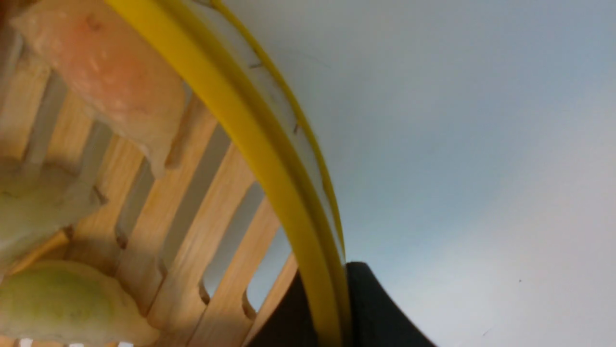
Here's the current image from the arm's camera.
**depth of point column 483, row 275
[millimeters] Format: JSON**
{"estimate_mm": 226}

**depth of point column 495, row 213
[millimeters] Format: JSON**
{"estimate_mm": 214}

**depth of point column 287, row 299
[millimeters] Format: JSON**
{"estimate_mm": 94}

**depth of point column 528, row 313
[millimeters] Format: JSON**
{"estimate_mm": 237}

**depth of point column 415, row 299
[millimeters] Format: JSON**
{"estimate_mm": 228}

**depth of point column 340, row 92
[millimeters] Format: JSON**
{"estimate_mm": 187}

